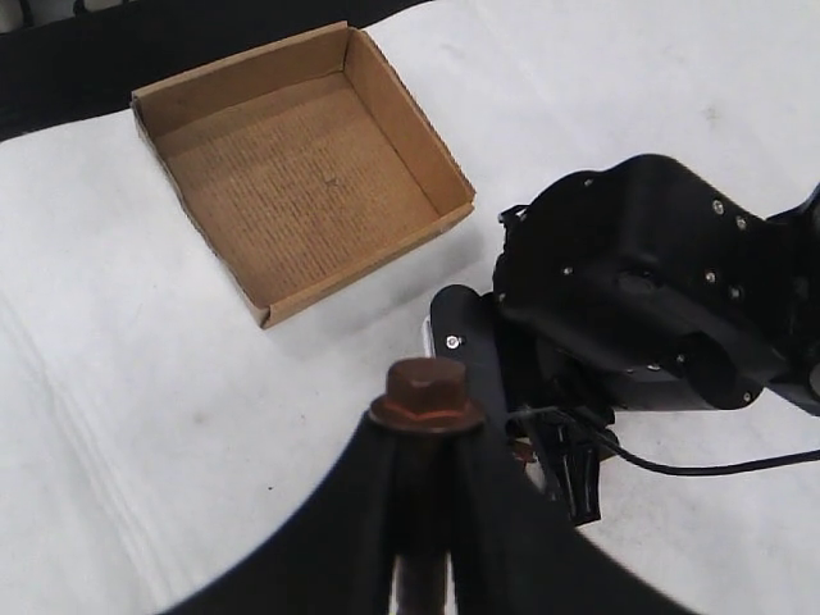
For a two-finger grasp, how wide is the cardboard box (cm)? A rough figure will do.

about 16 cm

When you look at this picture and think about how far things are from the camera, which would you say is nearer, the bolt or the cardboard box?

the bolt

Estimate, in the real 3D scene, the distance from the bolt near (426, 388) to the cardboard box near (303, 165). Use cm. A rough figure will do.

about 34 cm

